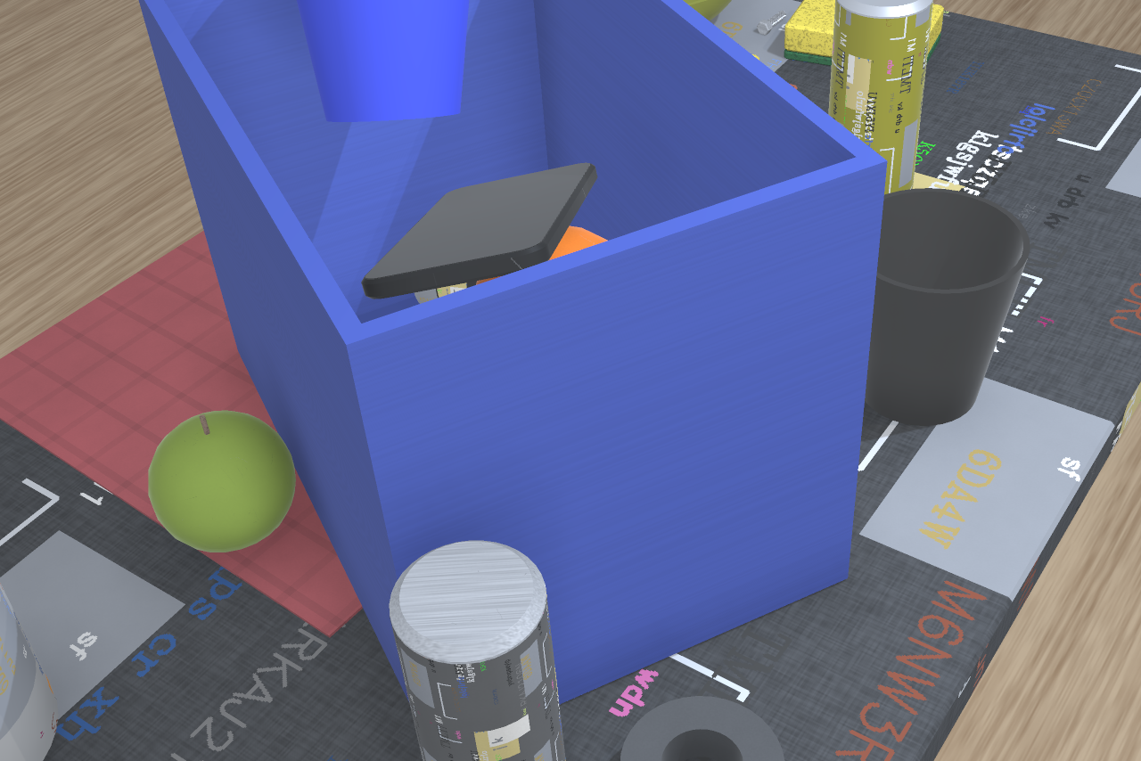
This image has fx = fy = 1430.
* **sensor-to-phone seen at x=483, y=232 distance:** 57.2 centimetres
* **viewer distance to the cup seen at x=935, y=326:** 66.1 centimetres
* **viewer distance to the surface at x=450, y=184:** 78.2 centimetres
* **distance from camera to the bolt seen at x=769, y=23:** 102.9 centimetres
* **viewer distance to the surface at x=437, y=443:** 48.1 centimetres
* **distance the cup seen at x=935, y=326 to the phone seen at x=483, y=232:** 22.5 centimetres
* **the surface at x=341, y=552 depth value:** 65.1 centimetres
